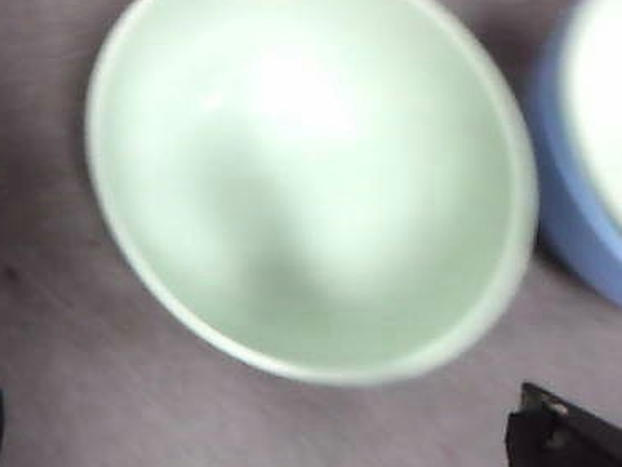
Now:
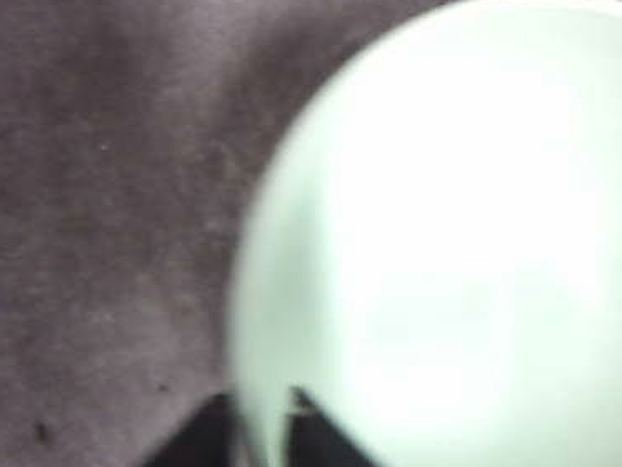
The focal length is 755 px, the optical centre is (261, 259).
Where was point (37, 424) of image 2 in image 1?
[1, 265]
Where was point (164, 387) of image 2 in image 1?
[88, 239]
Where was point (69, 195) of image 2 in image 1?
[11, 119]
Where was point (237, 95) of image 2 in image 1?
hidden
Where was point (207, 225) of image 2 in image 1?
hidden
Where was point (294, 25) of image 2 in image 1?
hidden
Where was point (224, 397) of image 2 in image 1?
on the gripper
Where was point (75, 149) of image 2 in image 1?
[14, 90]
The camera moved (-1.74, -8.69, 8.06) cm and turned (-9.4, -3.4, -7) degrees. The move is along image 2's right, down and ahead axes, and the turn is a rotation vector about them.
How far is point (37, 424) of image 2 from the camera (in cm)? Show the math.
In image 1: (1, 265)
Lens distortion: small
With the camera's turn undone = (1, 265) rotated by (9.4, 3.4, 7) degrees = (55, 112)
Parallax in y = 112 - 424 = -312 px
Pixels from centre = 112 - 259 = -147 px
Depth = (focal length * move down - pixels from centre * move ahead) / parallax = (755 * (-8.69) - (-147) * 8.06) / (-312) = (-6560.95 - (-1184.82)) / (-312) = -5376.13 / (-312) = 17.2 cm
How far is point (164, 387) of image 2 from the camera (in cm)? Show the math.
In image 1: (88, 239)
Lens distortion: small
With the camera's turn undone = (88, 239) rotated by (9.4, 3.4, 7) degrees = (143, 96)
Parallax in y = 96 - 387 = -291 px
Pixels from centre = 96 - 259 = -163 px
Depth = (focal length * move down - pixels from centre * move ahead) / parallax = (755 * (-8.69) - (-163) * 8.06) / (-291) = (-6560.95 - (-1313.78)) / (-291) = -5247.17 / (-291) = 18.0 cm
